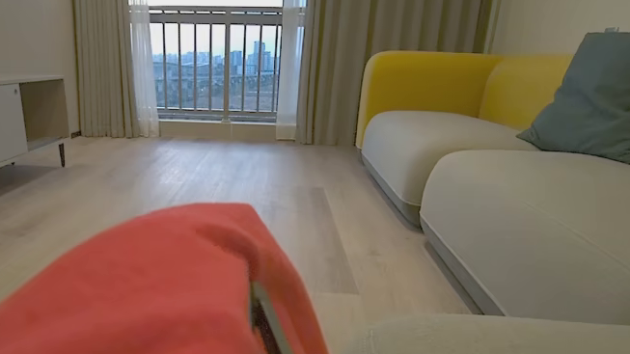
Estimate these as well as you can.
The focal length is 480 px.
[request] Is the surface at [58, 71] or the surface at [421, 340] the nearer one?
[reply] The surface at [421, 340]
[request] The surface at [131, 51] and the surface at [507, 62]: which of them is farther from the lens?
[reply] The surface at [131, 51]
[request] How far off is the surface at [422, 185] from whoever took this picture? Use centimeters. No need to be exact. Don't use digits.
[reply] One hundred ninety centimetres
[request] Less than 200 centimetres from the camera: is that where the surface at [376, 125] is?
[reply] No
[request] Depth to the surface at [53, 104], please. Use centimeters. No need to be exact. Don't use digits.
[reply] Two hundred forty-one centimetres
[request] How far is the surface at [58, 71] from the surface at [507, 62]? Use centimeters. No need to be exact. Don't use digits.
[reply] Two hundred eighty centimetres
